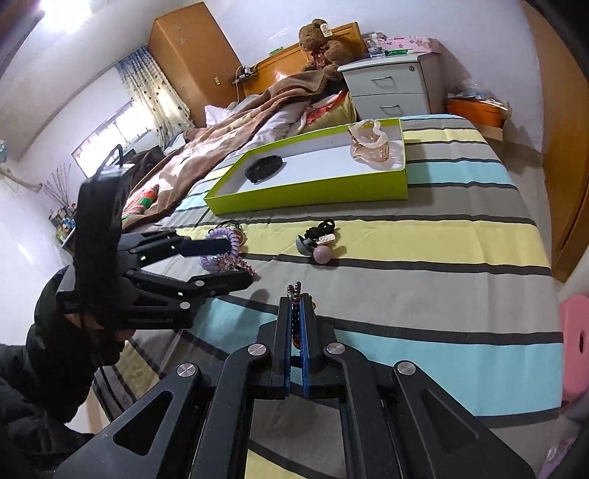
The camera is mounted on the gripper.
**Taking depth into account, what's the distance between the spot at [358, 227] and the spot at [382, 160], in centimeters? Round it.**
~10 cm.

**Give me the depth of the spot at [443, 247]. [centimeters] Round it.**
~15 cm.

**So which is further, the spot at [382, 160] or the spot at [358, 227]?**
The spot at [382, 160].

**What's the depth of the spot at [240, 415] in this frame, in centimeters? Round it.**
~5 cm.

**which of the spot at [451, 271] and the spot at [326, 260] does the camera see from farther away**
The spot at [326, 260].

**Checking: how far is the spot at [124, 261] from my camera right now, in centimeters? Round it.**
~15 cm.

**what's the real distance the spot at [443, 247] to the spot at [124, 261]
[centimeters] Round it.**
~26 cm.

